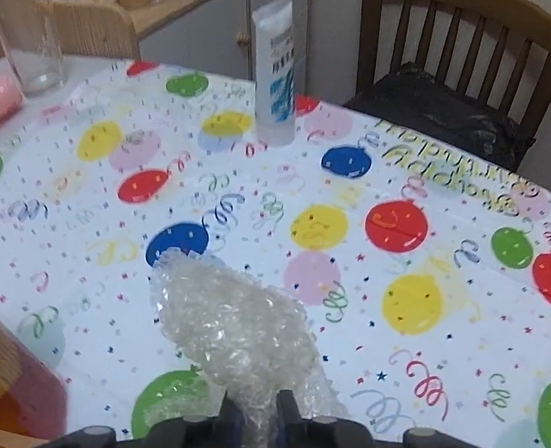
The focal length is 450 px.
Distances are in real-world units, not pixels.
<question>How far off is the spot at (526, 401) from the spot at (346, 186)?</question>
<answer>19.7 cm</answer>
<question>Need the farther of the spot at (276, 37) and the spot at (401, 37) from the camera.</question>
<answer>the spot at (401, 37)</answer>
<question>Estimate the distance that separates the spot at (401, 37) and the spot at (494, 310).</question>
<answer>81.6 cm</answer>
<question>What distance separates the spot at (346, 186) from the camera?</question>
<answer>33.5 cm</answer>
